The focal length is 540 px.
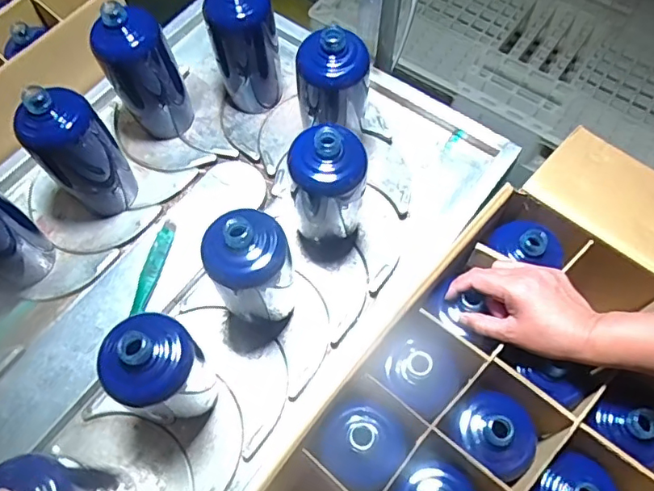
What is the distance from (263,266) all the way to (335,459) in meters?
0.209

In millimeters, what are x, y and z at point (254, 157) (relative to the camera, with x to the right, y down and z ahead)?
(-97, -119, 724)

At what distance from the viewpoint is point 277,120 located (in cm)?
74.8

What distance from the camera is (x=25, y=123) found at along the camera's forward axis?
559mm

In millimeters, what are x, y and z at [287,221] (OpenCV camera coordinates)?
(-51, -30, 680)

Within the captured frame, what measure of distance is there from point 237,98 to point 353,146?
0.283 meters

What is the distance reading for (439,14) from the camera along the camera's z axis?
1618 millimetres

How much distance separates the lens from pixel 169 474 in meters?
0.566

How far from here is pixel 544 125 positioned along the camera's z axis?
142.3 centimetres

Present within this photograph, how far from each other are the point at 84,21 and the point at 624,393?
2.428 feet

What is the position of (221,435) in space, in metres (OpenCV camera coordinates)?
(-0.113, 0.205, 0.579)

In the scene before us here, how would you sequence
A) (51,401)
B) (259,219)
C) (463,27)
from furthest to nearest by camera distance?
(463,27), (51,401), (259,219)

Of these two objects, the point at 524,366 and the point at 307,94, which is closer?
the point at 524,366

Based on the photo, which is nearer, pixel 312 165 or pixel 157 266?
pixel 312 165

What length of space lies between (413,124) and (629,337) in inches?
16.72

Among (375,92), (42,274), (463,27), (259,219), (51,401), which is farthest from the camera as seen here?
(463,27)

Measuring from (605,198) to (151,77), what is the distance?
0.547 m

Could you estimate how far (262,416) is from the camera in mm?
588

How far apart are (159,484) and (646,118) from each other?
148.8 cm

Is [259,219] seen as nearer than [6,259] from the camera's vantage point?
Yes

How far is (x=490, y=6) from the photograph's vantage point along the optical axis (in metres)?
1.654

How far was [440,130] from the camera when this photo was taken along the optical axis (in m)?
0.750

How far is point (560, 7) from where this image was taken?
1.632 m
